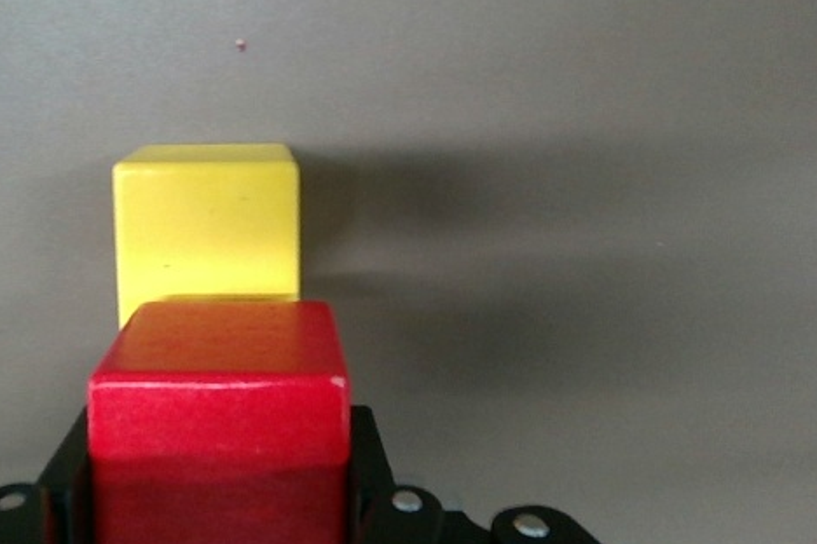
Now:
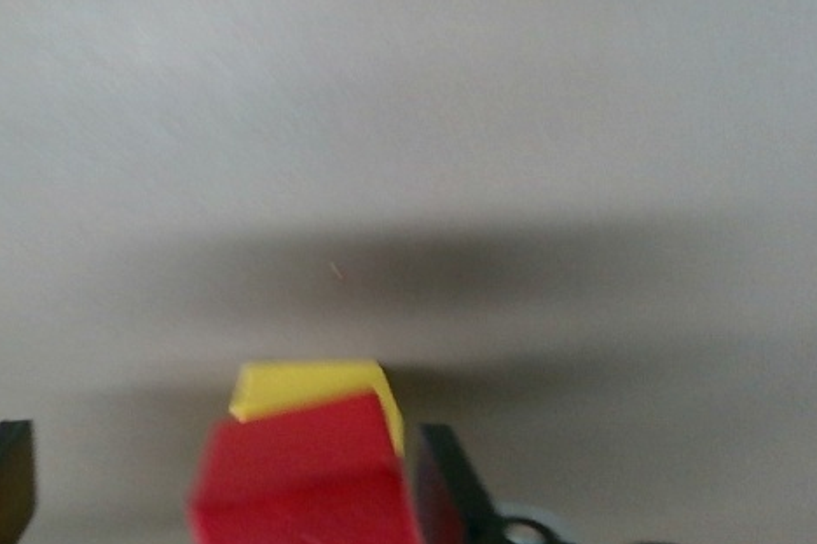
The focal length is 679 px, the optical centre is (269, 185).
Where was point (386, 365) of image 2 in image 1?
[298, 152]
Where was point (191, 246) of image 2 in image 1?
[69, 4]
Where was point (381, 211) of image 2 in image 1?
out of view
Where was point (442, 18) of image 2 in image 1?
out of view
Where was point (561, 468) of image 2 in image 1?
[472, 265]
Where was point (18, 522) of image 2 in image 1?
on the gripper
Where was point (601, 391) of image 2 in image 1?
[520, 183]
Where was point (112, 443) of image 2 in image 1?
out of view
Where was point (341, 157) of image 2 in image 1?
out of view
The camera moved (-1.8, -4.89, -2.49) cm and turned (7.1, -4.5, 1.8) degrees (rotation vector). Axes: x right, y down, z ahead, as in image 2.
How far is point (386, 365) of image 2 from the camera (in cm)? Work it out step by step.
Match in image 1: (298, 152)
Lens distortion: small
With the camera's turn undone = (298, 152) rotated by (-7.1, 4.5, -1.8) degrees = (352, 235)
Parallax in y = 235 - 365 = -130 px
Pixels from centre = 235 - 185 = 50 px
Depth = (focal length · move down - pixels from centre · move ahead) / parallax = (679 · (-4.89) - 50 · (-2.49)) / (-130) = (-3320.31 - (-124.5)) / (-130) = -3195.81 / (-130) = 24.6 cm
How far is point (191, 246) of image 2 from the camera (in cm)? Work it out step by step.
Match in image 1: (69, 4)
Lens distortion: small
With the camera's turn undone = (69, 4) rotated by (-7.1, 4.5, -1.8) degrees = (126, 100)
Parallax in y = 100 - 246 = -146 px
Pixels from centre = 100 - 185 = -85 px
Depth = (focal length · move down - pixels from centre · move ahead) / parallax = (679 · (-4.89) - (-85) · (-2.49)) / (-146) = (-3320.31 - 211.65) / (-146) = -3531.96 / (-146) = 24.2 cm
